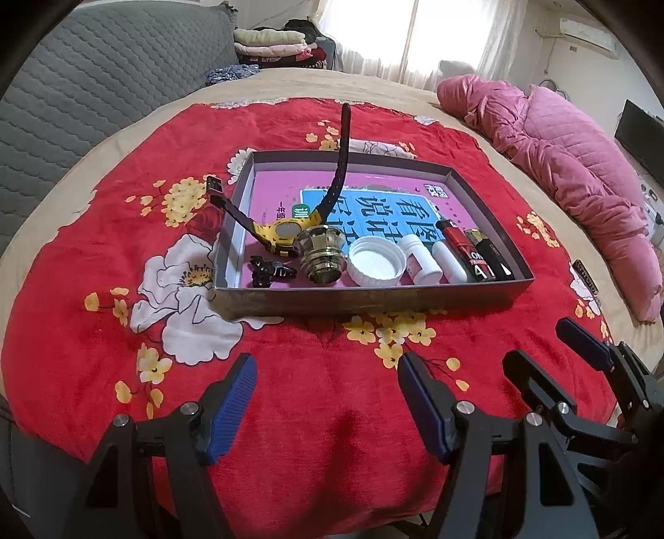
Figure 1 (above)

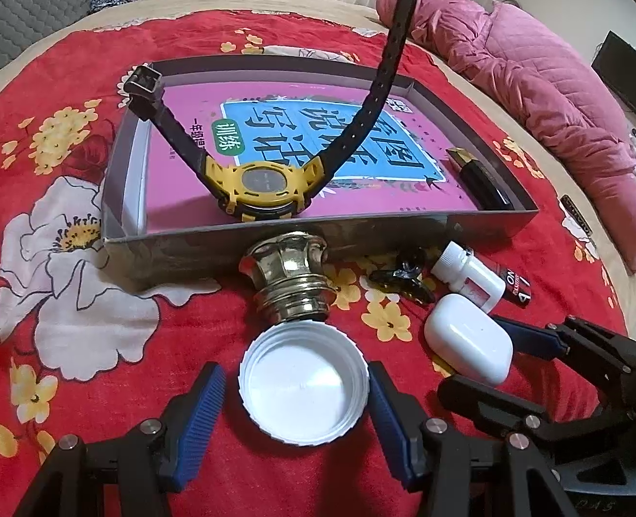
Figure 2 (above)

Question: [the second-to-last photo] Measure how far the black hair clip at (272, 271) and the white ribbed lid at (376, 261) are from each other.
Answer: Approximately 8.9 cm

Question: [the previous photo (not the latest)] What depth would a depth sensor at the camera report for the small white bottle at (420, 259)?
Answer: Approximately 20.6 cm

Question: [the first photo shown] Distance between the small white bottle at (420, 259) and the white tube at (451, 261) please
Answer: Approximately 3.8 cm

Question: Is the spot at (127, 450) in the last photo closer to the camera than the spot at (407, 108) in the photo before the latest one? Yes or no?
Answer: Yes

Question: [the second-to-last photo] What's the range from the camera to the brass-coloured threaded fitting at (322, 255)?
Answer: Approximately 18.4 cm

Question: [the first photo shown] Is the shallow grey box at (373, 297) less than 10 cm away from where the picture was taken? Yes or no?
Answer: No

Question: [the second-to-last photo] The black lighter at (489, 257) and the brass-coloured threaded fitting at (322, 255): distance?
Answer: Approximately 18.5 cm

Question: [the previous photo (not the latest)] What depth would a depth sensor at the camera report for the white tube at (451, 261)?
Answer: Approximately 21.7 cm

